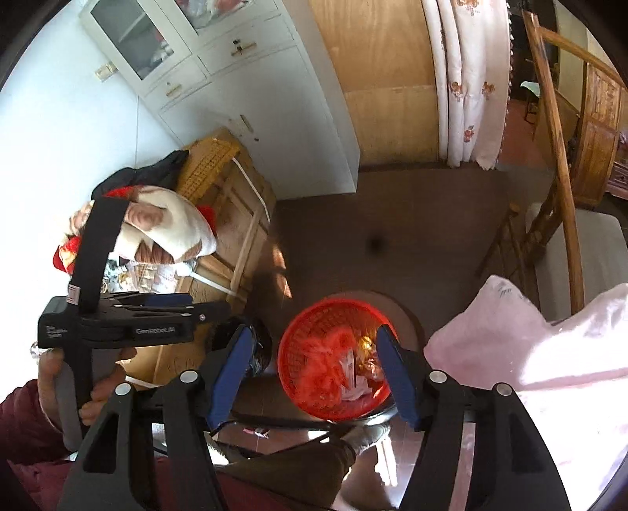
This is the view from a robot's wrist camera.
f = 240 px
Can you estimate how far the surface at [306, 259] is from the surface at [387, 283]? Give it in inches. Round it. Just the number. 16
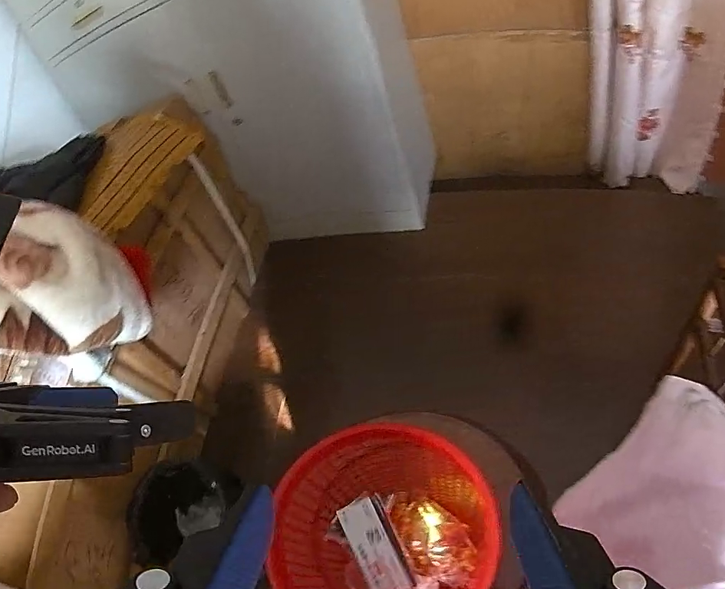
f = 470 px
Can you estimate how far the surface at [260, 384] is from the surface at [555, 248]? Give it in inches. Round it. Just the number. 34
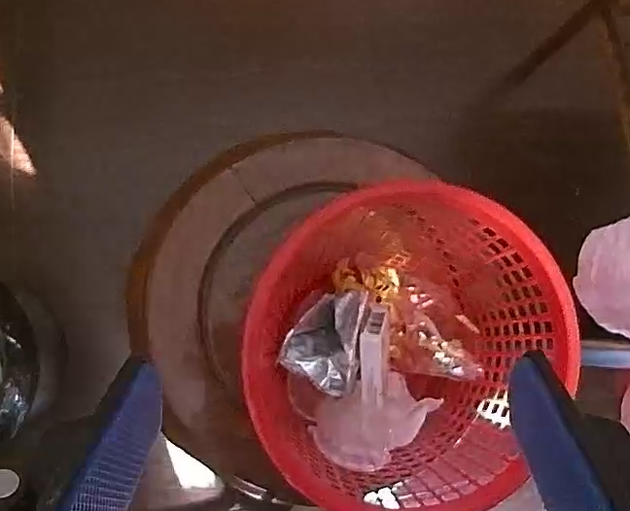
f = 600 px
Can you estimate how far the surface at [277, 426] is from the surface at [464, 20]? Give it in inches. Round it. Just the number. 36
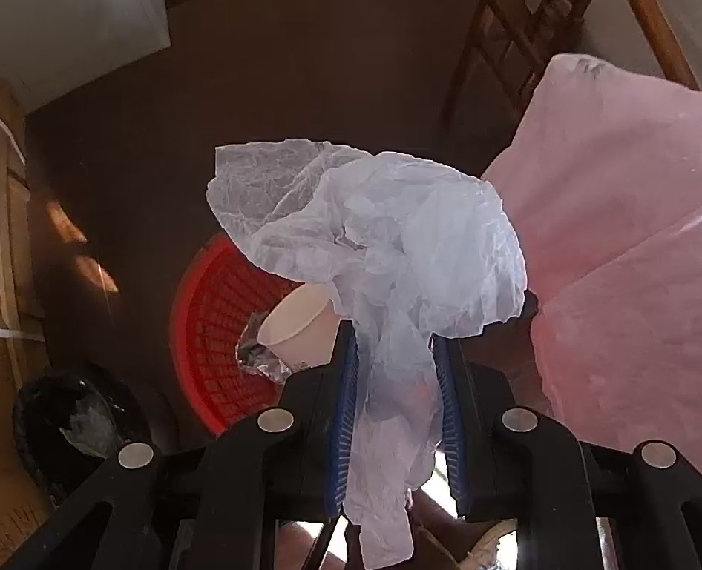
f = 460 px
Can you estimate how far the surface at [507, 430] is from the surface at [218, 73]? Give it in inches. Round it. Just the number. 46
